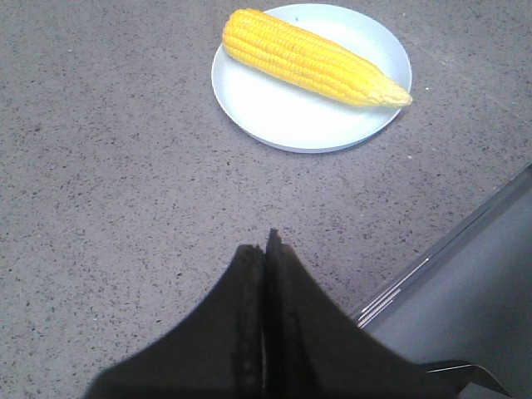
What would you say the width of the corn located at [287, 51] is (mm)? 45 mm
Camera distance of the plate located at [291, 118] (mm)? 371 mm
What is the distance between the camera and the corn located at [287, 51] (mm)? 357 mm
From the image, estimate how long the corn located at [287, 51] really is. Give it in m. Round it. 0.18 m
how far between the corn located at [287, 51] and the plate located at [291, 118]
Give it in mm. 58 mm
